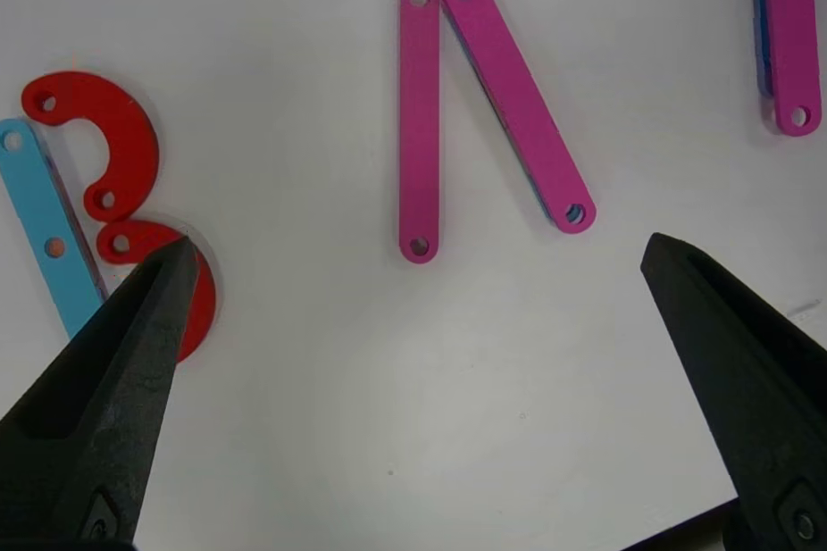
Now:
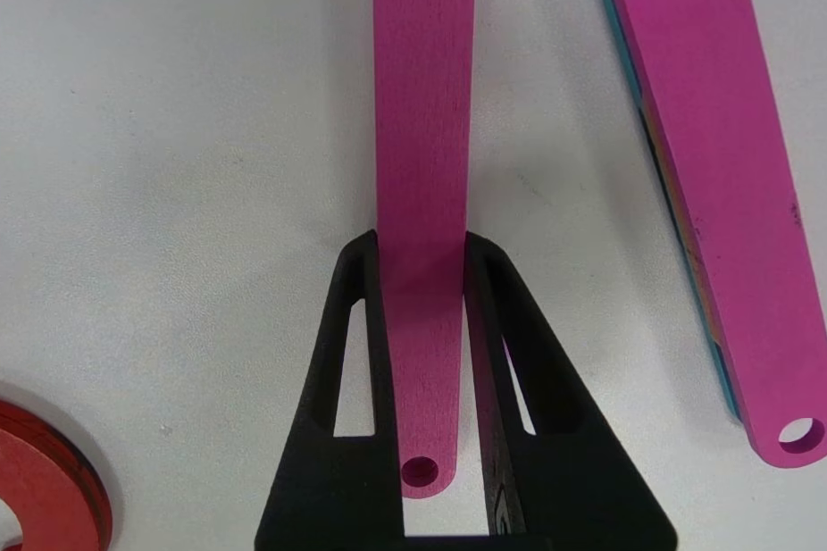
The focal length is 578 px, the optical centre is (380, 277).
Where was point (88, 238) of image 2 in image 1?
[229, 134]
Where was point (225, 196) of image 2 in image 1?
[295, 112]
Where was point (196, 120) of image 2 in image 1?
[285, 78]
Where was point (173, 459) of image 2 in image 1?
[255, 261]
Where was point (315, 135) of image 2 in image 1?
[336, 84]
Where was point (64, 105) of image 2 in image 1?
[228, 73]
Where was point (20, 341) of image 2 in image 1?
[185, 191]
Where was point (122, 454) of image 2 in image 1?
[227, 259]
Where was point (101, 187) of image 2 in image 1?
[238, 109]
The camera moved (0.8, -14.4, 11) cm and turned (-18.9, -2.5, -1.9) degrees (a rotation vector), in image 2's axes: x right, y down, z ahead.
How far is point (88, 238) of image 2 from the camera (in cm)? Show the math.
Same point in image 1: (229, 134)
Lens distortion: small
Without the rotation = (229, 134) rotated by (18.9, 2.5, 1.9) degrees = (244, -98)
Parallax in y = -98 - 238 = -336 px
Pixels from centre = -98 - 277 = -375 px
Depth = (focal length * move down - pixels from centre * move ahead) / parallax = (578 * (-14.4) - (-375) * 11) / (-336) = (-8323.2 - (-4125)) / (-336) = -4198.2 / (-336) = 12.5 cm
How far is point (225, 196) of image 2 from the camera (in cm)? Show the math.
Same point in image 1: (295, 112)
Lens distortion: small
Without the rotation = (295, 112) rotated by (18.9, 2.5, 1.9) degrees = (318, -126)
Parallax in y = -126 - 196 = -322 px
Pixels from centre = -126 - 277 = -403 px
Depth = (focal length * move down - pixels from centre * move ahead) / parallax = (578 * (-14.4) - (-403) * 11) / (-322) = (-8323.2 - (-4433)) / (-322) = -3890.2 / (-322) = 12.1 cm
